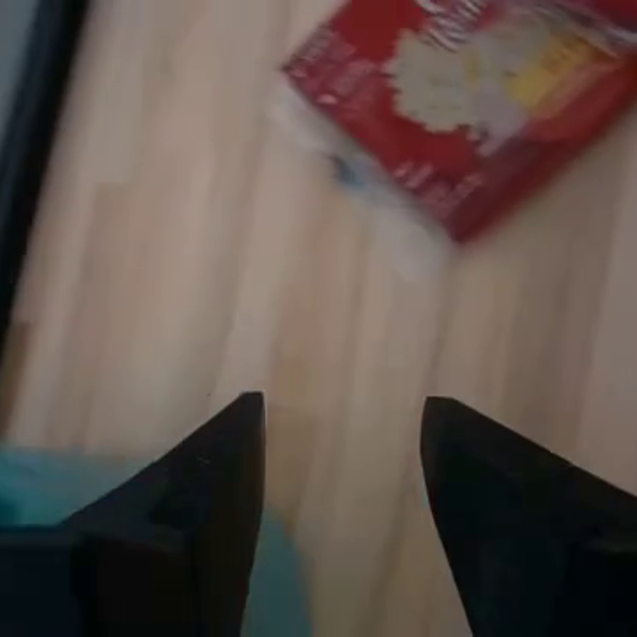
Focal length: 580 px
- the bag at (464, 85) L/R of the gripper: right
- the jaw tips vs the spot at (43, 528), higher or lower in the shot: higher
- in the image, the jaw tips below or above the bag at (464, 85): below
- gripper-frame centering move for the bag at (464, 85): right by 51mm, then up by 66mm
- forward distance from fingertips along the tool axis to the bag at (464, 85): 134mm
